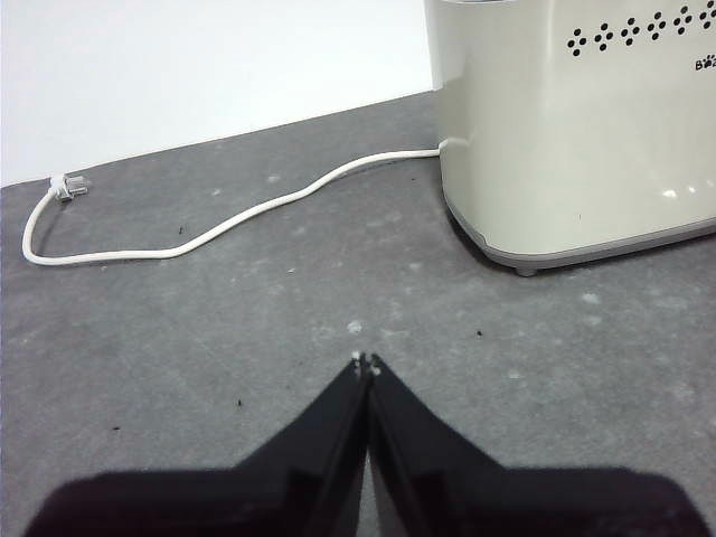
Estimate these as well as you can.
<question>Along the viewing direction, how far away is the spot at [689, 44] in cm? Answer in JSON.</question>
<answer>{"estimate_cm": 25.5}</answer>
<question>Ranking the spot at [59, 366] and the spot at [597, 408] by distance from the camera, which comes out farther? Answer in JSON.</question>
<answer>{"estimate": "spot at [59, 366]"}</answer>
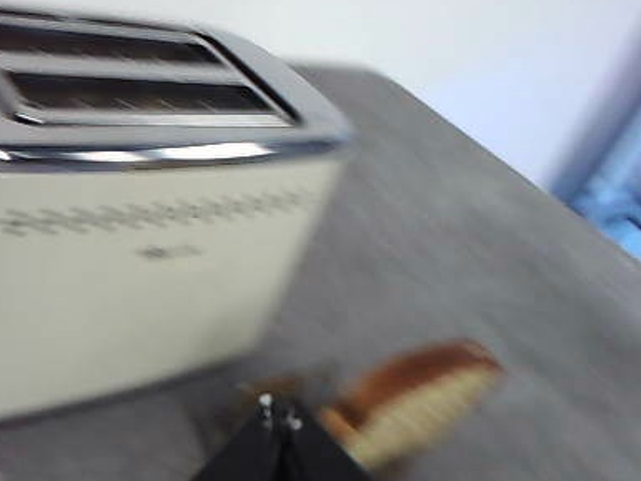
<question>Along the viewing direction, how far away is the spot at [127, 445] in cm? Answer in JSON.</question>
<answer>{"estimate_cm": 41.5}</answer>
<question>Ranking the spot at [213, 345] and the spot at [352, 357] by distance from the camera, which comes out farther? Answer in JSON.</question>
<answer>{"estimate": "spot at [352, 357]"}</answer>
